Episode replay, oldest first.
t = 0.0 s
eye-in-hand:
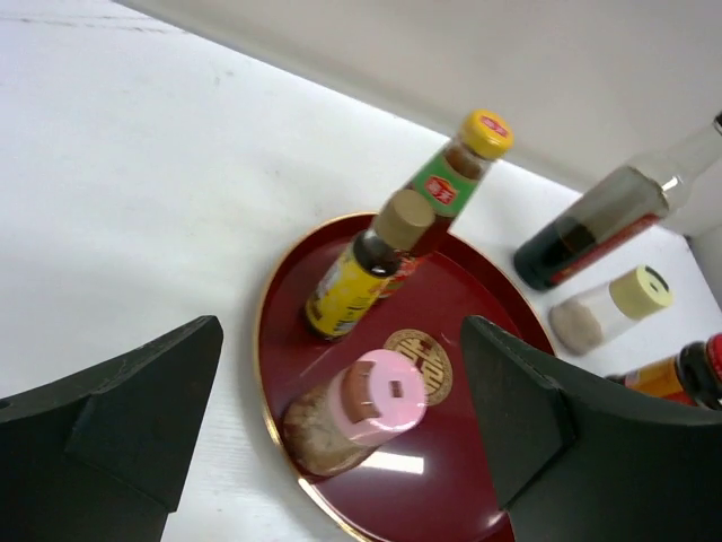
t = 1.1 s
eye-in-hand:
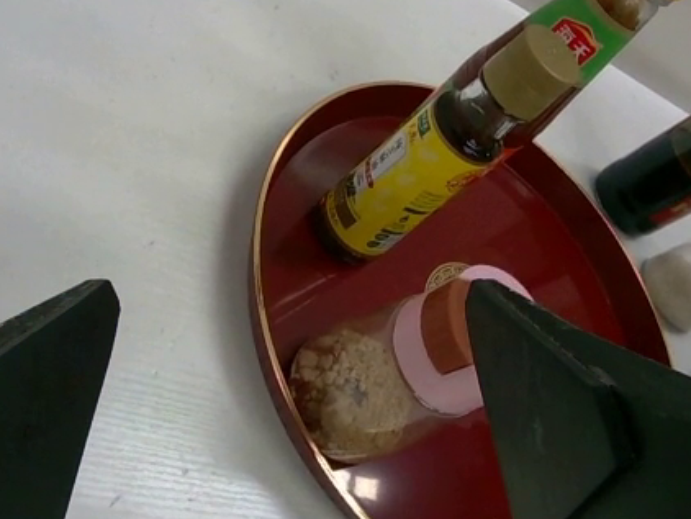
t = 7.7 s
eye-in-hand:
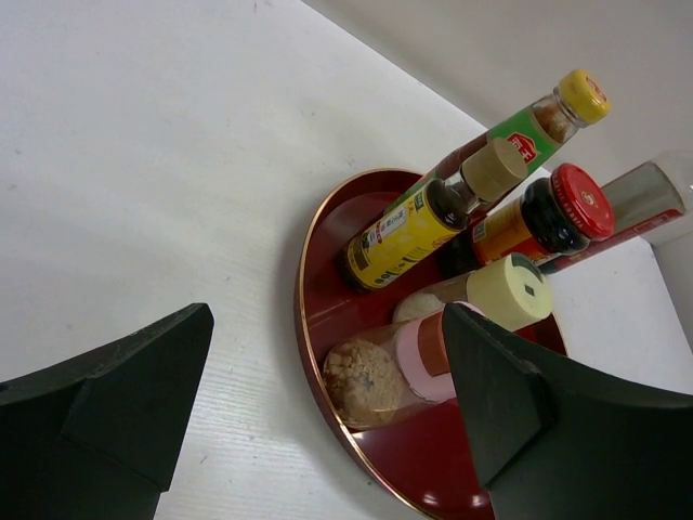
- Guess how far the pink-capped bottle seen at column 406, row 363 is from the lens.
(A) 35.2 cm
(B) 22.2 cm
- B
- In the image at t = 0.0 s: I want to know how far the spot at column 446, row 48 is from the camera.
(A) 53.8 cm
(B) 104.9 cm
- A
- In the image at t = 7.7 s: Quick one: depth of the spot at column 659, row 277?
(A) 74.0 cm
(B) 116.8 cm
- A
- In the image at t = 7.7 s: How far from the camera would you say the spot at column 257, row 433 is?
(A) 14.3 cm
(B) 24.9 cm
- B
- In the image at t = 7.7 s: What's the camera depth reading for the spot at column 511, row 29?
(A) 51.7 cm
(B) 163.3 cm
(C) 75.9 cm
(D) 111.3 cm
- A
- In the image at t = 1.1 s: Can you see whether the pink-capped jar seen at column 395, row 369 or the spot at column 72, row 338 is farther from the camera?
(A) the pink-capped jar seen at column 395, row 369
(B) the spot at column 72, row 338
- A
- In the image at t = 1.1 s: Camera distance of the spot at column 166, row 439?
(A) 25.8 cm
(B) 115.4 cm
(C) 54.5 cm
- A
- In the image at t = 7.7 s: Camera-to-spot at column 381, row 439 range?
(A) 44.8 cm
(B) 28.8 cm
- B
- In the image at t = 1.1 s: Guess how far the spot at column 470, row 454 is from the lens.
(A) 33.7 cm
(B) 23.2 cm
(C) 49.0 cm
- A
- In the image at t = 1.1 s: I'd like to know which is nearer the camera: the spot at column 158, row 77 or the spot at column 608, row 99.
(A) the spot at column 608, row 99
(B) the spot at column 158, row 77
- B
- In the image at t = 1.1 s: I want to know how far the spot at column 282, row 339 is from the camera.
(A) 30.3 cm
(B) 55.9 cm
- A
